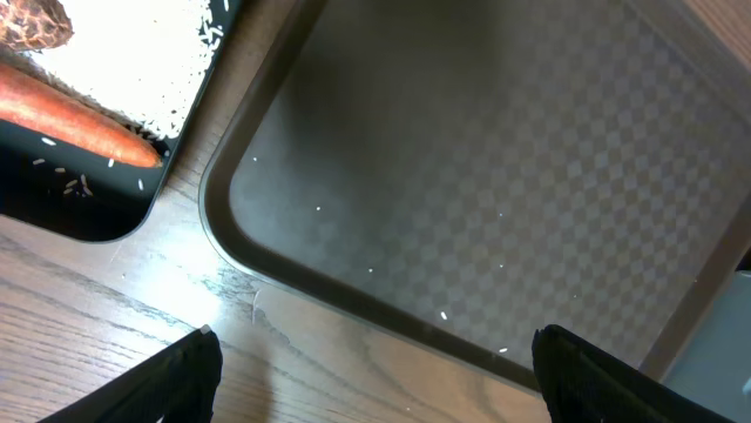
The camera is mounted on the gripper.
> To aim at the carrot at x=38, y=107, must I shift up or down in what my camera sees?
Up.
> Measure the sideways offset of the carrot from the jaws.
Left: 16.3 centimetres.
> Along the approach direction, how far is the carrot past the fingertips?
11.3 centimetres.
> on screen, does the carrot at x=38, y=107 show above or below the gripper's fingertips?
Above.
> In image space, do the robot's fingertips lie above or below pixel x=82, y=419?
Above.
